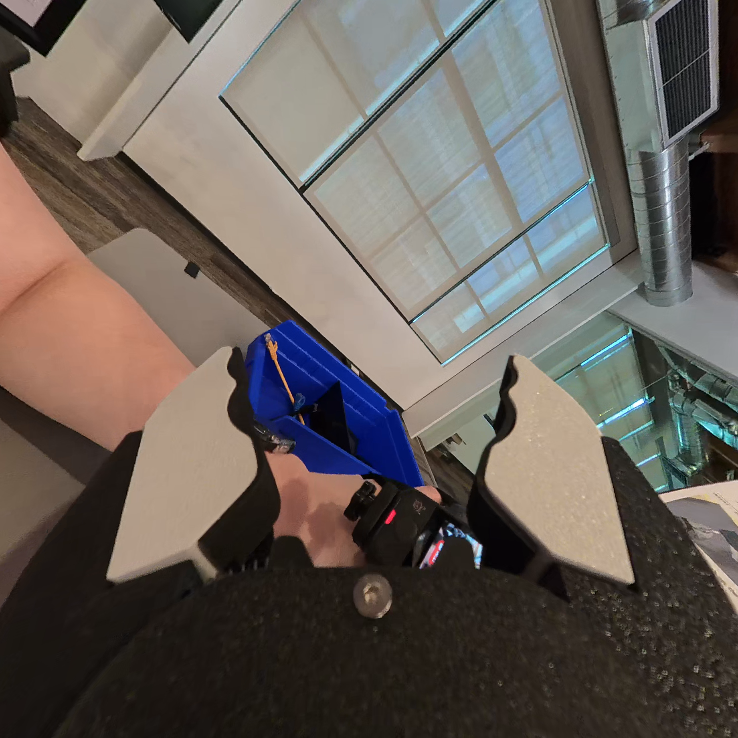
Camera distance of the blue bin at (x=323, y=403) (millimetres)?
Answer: 547 mm
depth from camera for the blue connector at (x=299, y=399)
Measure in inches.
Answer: 21 in
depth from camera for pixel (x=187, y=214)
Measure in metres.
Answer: 2.45 m
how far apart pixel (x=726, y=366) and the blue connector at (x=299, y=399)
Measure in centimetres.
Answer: 329 cm
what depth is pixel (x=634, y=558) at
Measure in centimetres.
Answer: 6 cm
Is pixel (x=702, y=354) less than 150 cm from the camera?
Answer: nope
